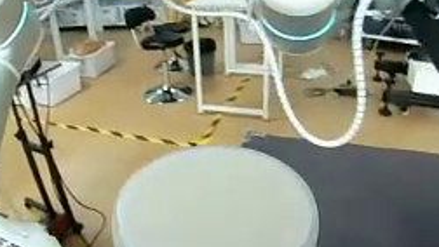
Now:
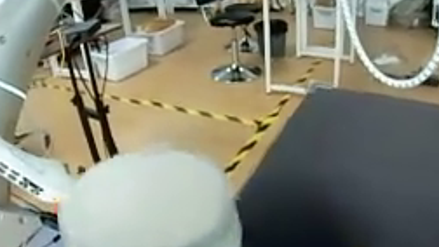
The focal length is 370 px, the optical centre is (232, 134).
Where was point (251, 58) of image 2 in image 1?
[182, 77]
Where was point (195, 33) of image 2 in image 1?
[126, 54]
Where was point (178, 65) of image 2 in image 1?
[111, 87]
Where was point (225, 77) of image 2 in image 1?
[157, 98]
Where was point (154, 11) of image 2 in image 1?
[83, 30]
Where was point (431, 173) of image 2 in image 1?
[353, 212]
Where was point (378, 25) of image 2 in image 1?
hidden
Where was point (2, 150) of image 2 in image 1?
out of view
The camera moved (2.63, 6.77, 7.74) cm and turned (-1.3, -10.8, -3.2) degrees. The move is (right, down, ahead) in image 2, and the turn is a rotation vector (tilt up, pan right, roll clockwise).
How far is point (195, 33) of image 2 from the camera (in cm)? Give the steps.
Match in image 1: (126, 54)
Lens distortion: too large to triangulate
Depth by eye ~ 342.7 cm
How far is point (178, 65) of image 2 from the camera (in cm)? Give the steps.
Match in image 1: (111, 87)
Lens distortion: too large to triangulate
Depth by eye ~ 276.4 cm
